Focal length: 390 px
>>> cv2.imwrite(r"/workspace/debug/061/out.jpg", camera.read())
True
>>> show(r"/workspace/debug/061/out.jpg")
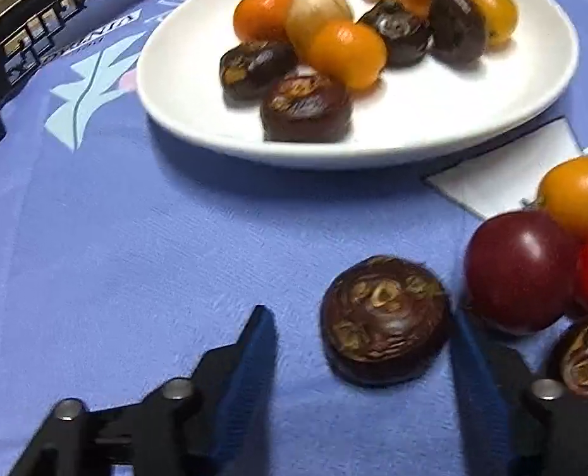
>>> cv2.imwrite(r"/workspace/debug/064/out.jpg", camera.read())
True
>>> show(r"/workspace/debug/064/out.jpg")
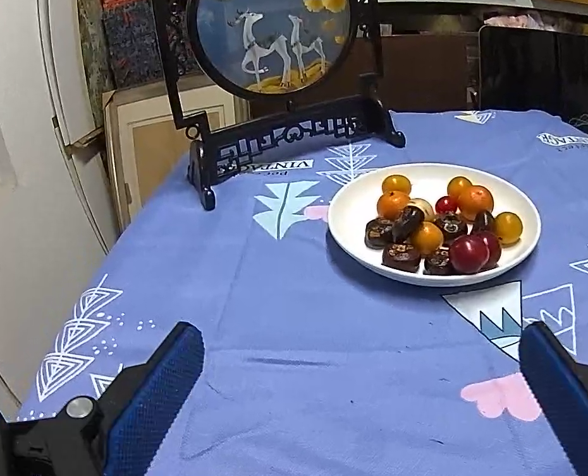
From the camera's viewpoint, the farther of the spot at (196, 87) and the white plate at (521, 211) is the spot at (196, 87).
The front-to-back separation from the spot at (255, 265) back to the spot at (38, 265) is 73.0cm.
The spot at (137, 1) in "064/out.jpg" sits 136.0cm from the camera.
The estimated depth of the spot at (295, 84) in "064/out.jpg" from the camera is 64.7cm.
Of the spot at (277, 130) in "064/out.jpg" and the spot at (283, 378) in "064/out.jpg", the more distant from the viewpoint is the spot at (277, 130) in "064/out.jpg".
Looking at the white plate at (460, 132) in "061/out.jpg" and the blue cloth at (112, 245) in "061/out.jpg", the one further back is the blue cloth.
